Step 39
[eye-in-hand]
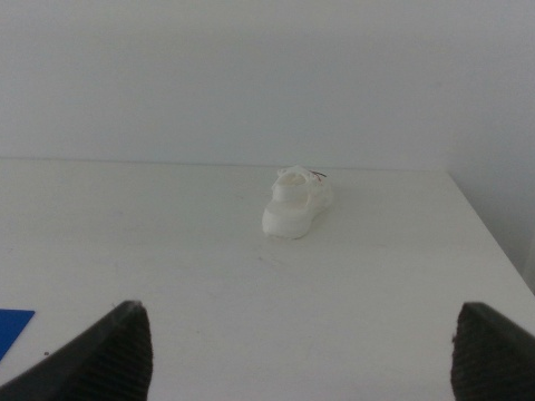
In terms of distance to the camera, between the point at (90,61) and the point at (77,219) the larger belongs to the point at (90,61).
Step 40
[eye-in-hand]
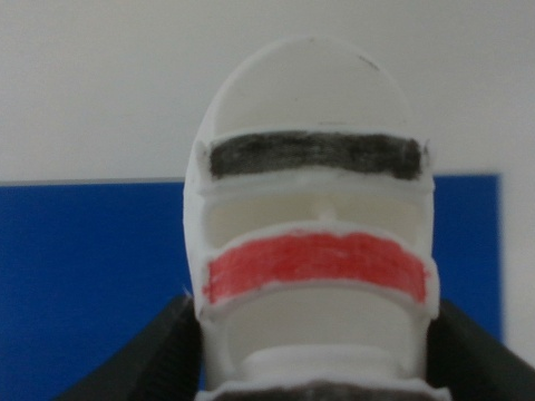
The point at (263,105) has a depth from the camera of 94 mm.
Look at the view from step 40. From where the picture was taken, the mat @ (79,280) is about 192 mm away.
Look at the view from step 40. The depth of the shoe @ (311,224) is 87 mm.
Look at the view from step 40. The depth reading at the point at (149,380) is 81 mm.
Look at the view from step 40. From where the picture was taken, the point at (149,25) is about 191 mm away.
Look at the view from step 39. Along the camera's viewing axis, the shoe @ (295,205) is 488 mm out.
